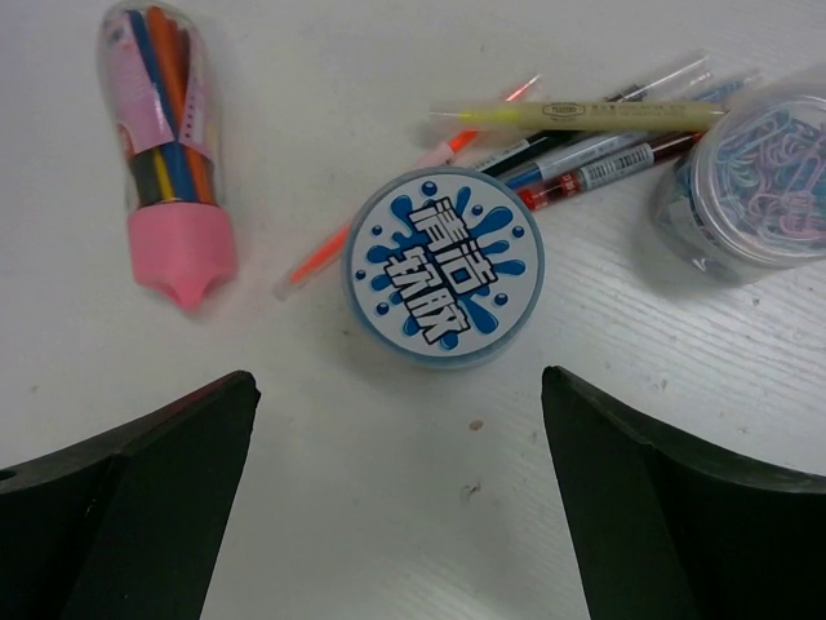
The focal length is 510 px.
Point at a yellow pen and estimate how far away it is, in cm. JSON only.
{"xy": [480, 115], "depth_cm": 21.9}
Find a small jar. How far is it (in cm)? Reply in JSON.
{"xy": [741, 203], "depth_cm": 17.0}
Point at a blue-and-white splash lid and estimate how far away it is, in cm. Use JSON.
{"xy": [443, 264], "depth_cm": 15.8}
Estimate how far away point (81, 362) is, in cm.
25.0
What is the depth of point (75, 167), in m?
0.264
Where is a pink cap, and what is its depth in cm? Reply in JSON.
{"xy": [182, 246], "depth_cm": 20.9}
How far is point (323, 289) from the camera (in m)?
0.235
